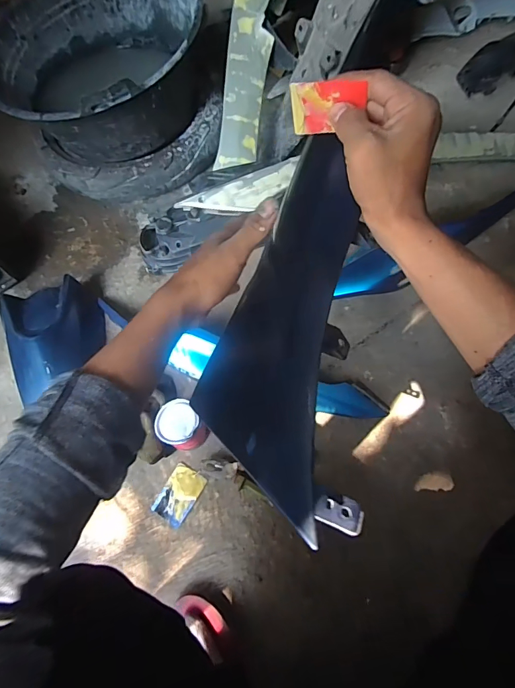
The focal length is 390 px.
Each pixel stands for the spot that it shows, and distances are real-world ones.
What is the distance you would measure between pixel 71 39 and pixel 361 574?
128.5cm

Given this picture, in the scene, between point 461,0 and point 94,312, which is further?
point 461,0

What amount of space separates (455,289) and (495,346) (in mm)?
49

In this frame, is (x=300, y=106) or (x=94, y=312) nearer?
(x=300, y=106)

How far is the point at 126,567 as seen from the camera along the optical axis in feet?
2.012

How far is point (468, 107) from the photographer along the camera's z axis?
0.958 meters

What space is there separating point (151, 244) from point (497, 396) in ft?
2.319

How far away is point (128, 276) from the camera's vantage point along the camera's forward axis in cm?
85.0

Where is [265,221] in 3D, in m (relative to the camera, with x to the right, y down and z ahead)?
(0.006, -0.104, 0.335)

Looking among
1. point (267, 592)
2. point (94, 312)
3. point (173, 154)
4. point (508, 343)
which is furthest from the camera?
point (173, 154)

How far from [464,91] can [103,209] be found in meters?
0.913

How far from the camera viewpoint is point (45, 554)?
226 millimetres

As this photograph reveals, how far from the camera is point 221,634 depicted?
54.6 cm

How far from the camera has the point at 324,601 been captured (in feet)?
1.872

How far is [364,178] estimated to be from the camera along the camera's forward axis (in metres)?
0.289

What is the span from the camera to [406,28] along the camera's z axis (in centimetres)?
87.9

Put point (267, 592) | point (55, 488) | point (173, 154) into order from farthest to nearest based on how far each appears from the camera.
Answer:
point (173, 154) → point (267, 592) → point (55, 488)

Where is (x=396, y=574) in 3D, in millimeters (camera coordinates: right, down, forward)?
(199, 330, 562)

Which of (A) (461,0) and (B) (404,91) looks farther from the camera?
(A) (461,0)

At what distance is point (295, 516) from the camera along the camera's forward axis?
0.187 metres

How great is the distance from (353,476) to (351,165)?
49.8 centimetres

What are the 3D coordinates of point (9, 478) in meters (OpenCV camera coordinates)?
(-0.147, 0.080, 0.234)

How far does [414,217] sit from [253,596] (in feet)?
1.823
